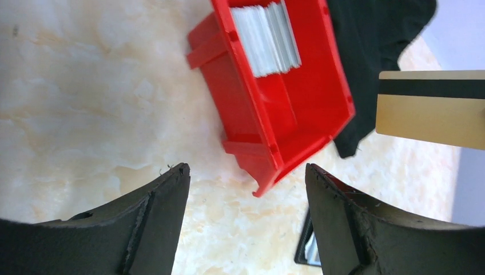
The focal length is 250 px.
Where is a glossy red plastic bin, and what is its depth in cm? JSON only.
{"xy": [287, 111], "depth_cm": 30.8}
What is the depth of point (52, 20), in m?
0.180
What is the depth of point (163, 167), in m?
0.225
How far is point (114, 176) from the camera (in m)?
0.202
